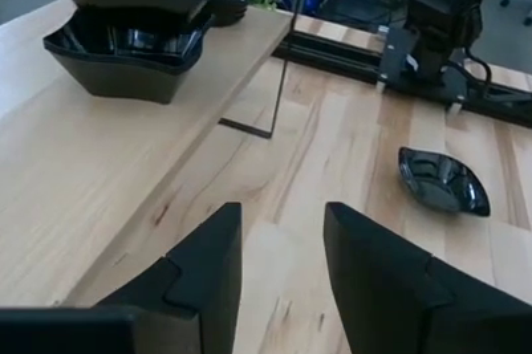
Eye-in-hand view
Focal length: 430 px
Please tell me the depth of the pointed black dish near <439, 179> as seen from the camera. ~17.5 in
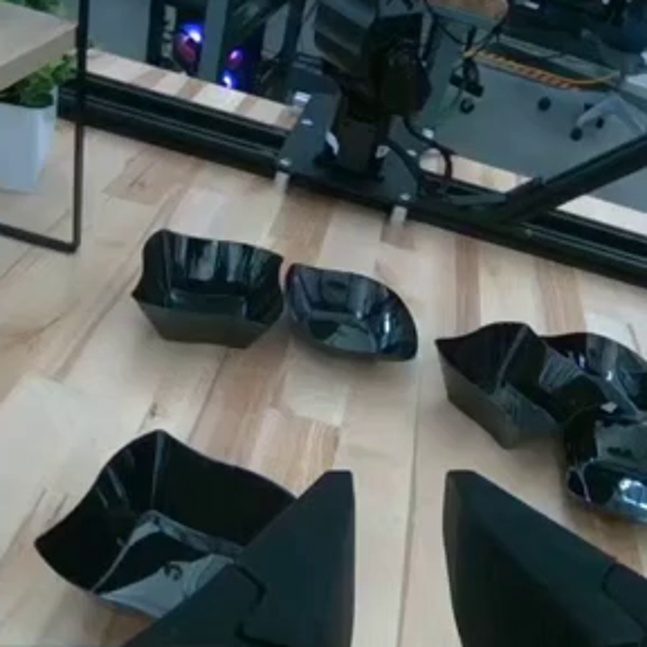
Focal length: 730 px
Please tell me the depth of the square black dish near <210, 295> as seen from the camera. ~19.3 in
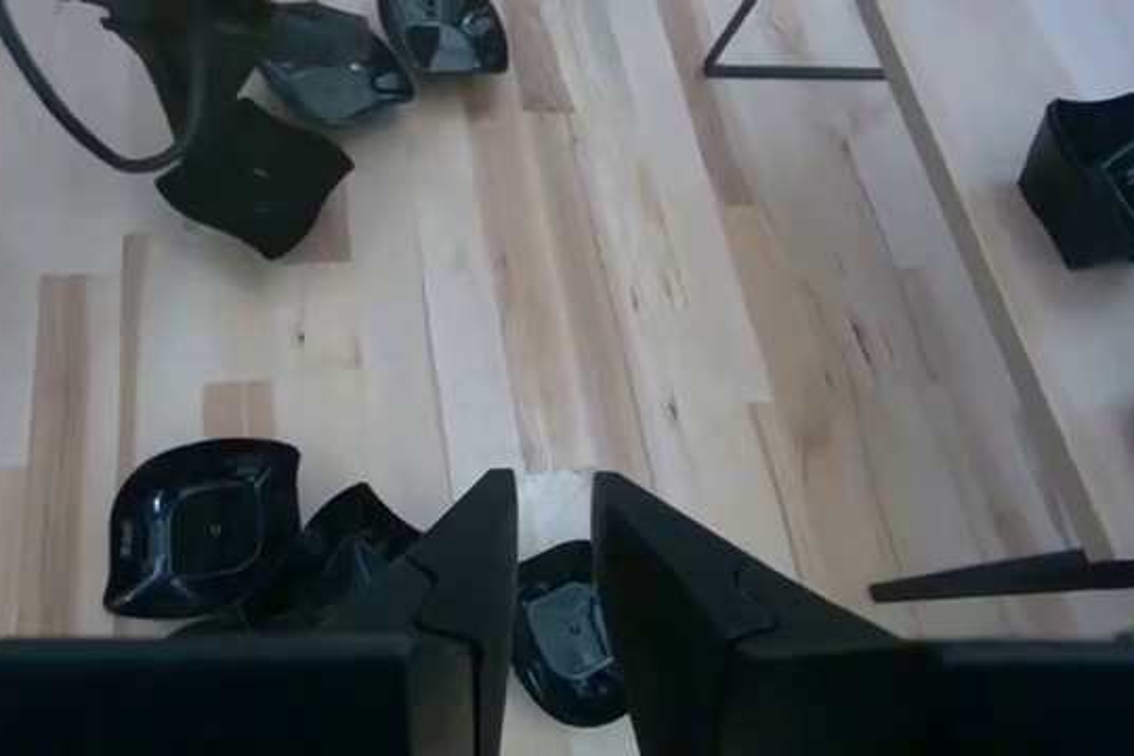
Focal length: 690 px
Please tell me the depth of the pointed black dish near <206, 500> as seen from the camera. ~13.5 in
